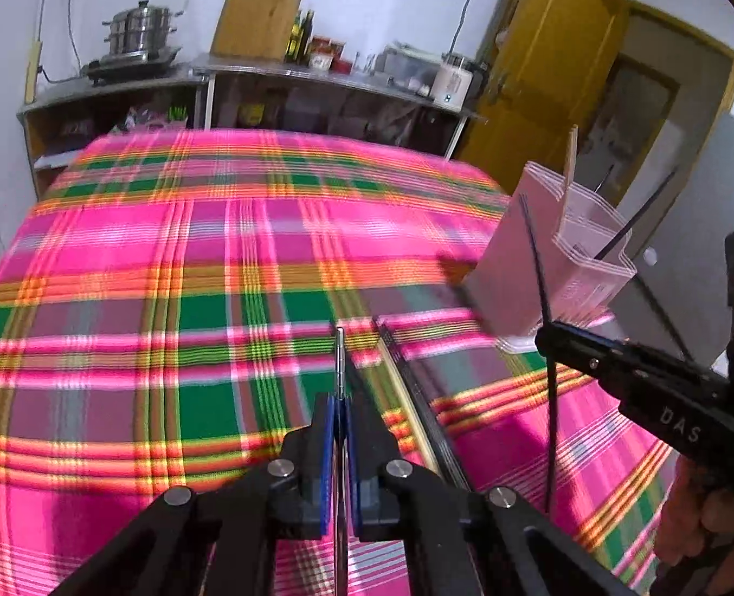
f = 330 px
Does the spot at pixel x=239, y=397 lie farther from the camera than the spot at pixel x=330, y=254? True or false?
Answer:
False
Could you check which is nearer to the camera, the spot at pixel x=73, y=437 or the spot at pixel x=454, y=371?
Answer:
The spot at pixel x=73, y=437
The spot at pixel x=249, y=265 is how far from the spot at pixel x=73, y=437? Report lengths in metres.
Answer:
0.190 m
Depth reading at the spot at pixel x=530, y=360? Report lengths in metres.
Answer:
0.286 m
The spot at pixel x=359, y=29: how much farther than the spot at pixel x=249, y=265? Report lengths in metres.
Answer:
0.923 m
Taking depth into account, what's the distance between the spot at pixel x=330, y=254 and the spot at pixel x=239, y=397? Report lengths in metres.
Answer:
0.160 m
